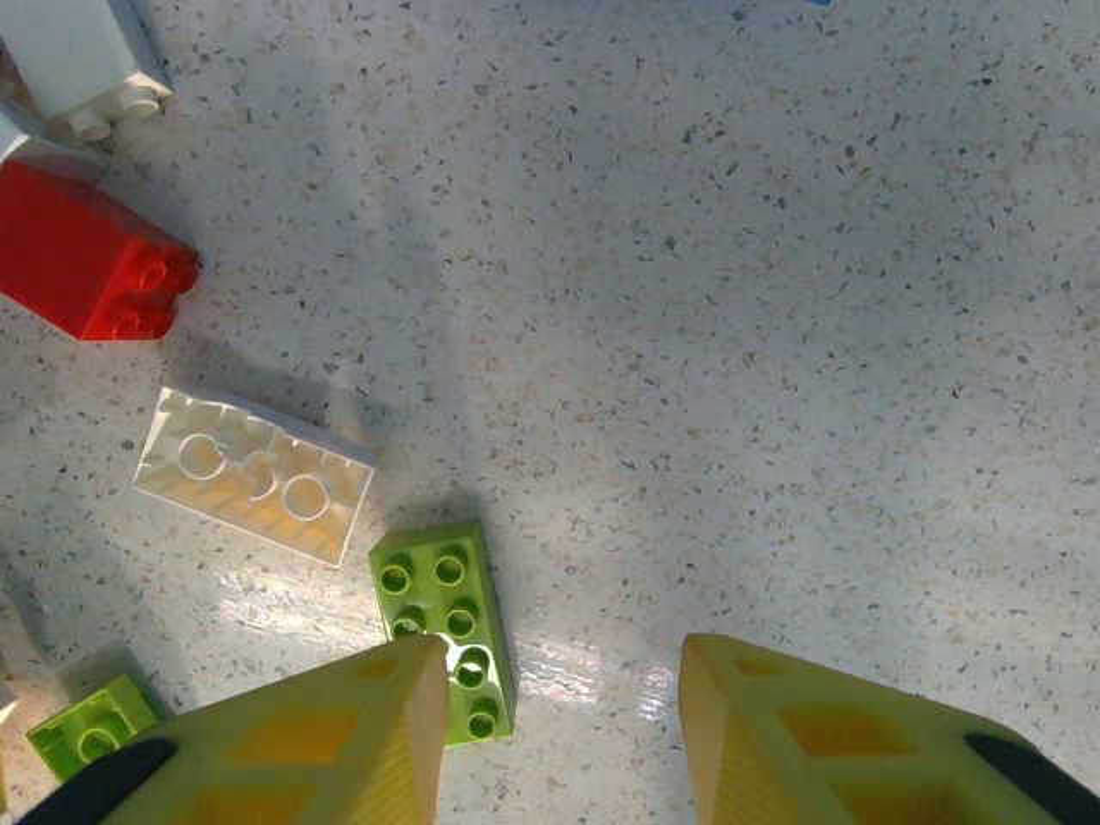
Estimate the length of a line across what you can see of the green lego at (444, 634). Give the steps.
Physical size ≈ 6.5 cm
Opposite edges: (422, 530), (468, 742)
Size in the image = √((468 - 422)² + (742 - 530)²) = 217 px
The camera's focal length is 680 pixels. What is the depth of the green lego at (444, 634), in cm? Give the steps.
Depth = focal length × physical size / size in the image = 680 × 6.5 / 217 = 20.4 cm
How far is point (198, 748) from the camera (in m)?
0.06
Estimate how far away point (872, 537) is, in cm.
21.1
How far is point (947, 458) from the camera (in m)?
0.21
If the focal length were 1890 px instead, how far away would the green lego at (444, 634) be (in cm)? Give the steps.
Depth = focal length × physical size / size in the image = 1890 × 6.5 / 217 = 56.6 cm
